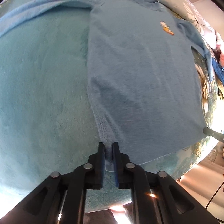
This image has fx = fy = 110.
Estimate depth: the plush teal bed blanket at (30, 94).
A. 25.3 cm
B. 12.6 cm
B
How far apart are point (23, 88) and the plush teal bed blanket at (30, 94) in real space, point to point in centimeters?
1.8 cm.
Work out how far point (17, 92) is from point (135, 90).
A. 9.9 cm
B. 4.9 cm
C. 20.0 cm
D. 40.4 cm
C
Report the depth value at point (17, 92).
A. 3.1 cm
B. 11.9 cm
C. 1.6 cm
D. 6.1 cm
B
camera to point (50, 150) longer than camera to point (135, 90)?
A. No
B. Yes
A
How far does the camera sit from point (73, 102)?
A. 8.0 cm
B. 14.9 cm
B
